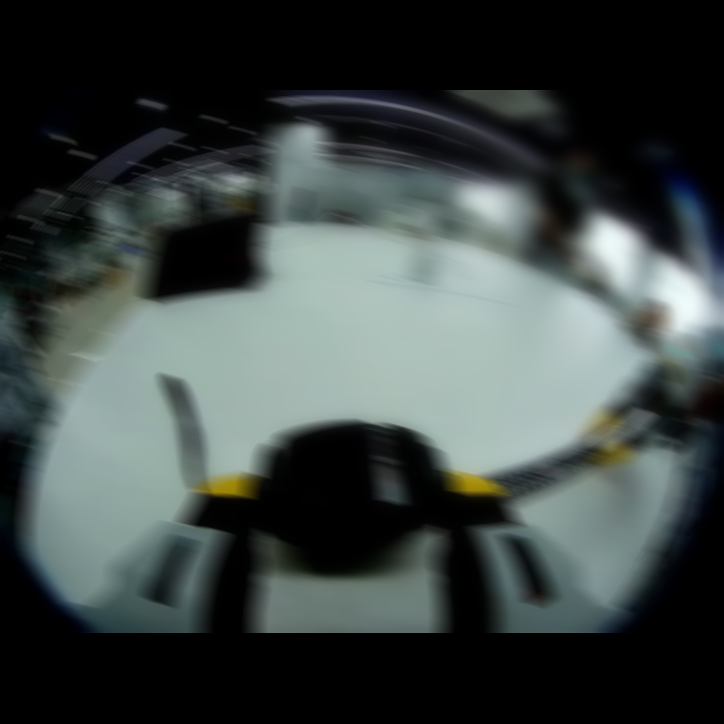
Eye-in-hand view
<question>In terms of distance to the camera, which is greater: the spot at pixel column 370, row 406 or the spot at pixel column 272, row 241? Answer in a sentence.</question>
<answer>In this photo, of the spot at pixel column 370, row 406 and the spot at pixel column 272, row 241, the more distant one is the spot at pixel column 272, row 241.</answer>
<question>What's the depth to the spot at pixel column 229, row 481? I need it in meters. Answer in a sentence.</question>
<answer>In this image, the depth of the spot at pixel column 229, row 481 is roughly 0.086 metres.</answer>
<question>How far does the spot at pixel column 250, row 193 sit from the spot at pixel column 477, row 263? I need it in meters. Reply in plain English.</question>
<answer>Straight-line distance, the spot at pixel column 477, row 263 to the spot at pixel column 250, row 193: 5.522 metres.</answer>
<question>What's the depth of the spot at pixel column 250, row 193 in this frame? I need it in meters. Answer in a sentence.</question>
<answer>Measured from the camera, the spot at pixel column 250, row 193 is 3.926 metres away.</answer>
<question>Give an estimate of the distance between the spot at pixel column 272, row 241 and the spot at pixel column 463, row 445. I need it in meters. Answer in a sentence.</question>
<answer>Going straight from the spot at pixel column 272, row 241 to the spot at pixel column 463, row 445 covers 0.739 metres.</answer>
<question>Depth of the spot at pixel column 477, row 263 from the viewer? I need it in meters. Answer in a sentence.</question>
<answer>Measured from the camera, the spot at pixel column 477, row 263 is 0.680 metres away.</answer>
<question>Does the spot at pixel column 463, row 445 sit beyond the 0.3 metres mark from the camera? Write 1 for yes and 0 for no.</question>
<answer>0</answer>
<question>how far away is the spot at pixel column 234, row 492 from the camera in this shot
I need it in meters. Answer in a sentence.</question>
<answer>The z-distance from the camera to the spot at pixel column 234, row 492 is 0.079 metres.</answer>
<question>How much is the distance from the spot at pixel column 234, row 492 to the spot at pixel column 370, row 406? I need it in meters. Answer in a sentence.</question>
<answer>In the real scene, the spot at pixel column 234, row 492 and the spot at pixel column 370, row 406 are separated by 0.146 metres, point to point.</answer>
